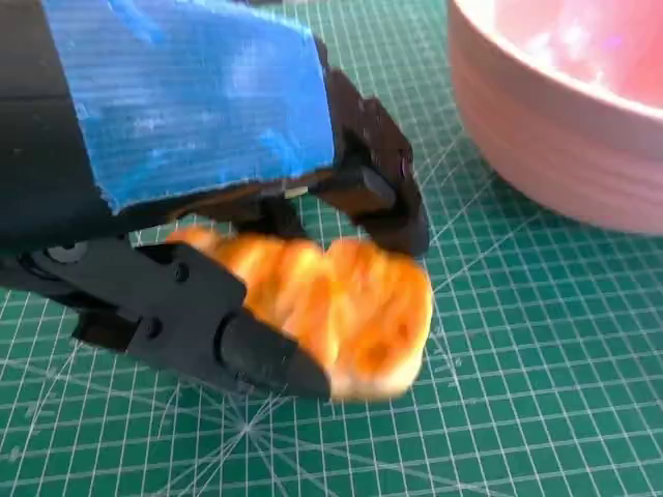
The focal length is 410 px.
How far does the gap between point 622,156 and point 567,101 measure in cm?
2.6

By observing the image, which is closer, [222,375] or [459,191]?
[222,375]

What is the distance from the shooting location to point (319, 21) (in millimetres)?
332

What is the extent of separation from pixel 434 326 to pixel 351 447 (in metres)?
0.062

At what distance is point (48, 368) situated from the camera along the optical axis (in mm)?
175

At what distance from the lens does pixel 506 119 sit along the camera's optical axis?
0.154 meters

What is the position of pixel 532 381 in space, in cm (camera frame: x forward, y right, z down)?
(16.6, 8.3, 5.4)

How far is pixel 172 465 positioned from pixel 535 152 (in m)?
0.182

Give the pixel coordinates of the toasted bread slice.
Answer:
(342,300)

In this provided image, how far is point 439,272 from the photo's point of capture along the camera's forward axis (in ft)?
0.642

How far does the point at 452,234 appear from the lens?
0.683 ft

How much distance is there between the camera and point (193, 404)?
0.542 feet

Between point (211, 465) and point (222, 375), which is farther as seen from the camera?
point (211, 465)

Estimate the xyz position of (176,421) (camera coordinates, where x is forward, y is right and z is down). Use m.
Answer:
(0.162, -0.062, 0.068)

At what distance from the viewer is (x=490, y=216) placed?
0.702ft

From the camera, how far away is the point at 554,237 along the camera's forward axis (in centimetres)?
20.5

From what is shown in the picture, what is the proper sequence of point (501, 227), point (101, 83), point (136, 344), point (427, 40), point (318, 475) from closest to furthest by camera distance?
1. point (101, 83)
2. point (136, 344)
3. point (318, 475)
4. point (501, 227)
5. point (427, 40)

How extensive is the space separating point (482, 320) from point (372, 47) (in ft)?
0.752
